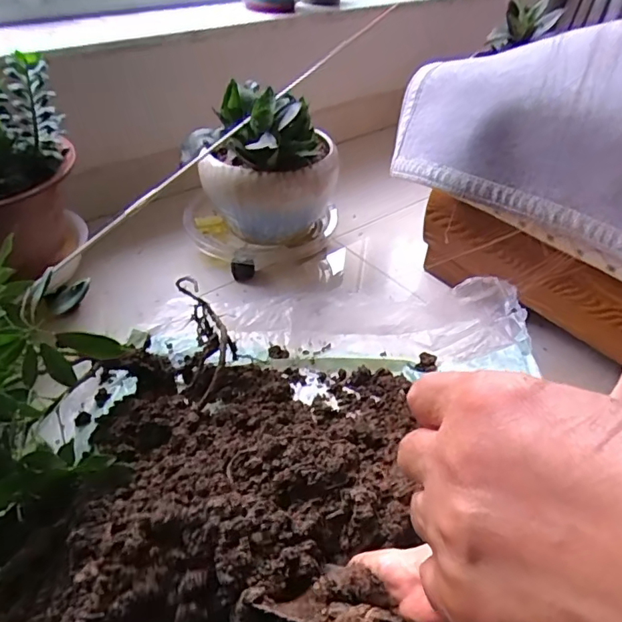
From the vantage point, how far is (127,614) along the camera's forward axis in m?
0.459

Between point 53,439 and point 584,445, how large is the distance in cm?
69.8

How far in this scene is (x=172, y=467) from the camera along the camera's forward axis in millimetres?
579

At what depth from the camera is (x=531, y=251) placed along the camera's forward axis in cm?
77.7

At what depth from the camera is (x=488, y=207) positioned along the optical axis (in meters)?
0.741

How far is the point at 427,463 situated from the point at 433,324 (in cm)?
69.5

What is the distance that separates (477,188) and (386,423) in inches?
13.73

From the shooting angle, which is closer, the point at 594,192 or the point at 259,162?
the point at 594,192

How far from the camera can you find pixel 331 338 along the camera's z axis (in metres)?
0.852

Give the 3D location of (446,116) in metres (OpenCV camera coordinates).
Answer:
(0.195, -0.279, 0.741)

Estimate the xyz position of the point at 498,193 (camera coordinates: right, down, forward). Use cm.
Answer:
(25.6, -16.0, 70.4)

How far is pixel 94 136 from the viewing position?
1232 millimetres

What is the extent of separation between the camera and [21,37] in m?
0.999

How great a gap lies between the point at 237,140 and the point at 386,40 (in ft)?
2.365

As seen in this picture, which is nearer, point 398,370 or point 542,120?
point 542,120

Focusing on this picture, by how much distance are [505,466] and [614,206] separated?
595 mm

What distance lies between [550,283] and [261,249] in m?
0.488

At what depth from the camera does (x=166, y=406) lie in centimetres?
69.3

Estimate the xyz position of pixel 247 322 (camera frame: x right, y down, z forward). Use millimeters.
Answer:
(-107, 20, 860)

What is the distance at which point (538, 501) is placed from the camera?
0.441 feet

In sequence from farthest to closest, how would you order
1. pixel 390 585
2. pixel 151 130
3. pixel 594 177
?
pixel 151 130, pixel 594 177, pixel 390 585

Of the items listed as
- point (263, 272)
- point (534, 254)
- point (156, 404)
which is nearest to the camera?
point (156, 404)

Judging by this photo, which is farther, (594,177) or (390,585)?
(594,177)
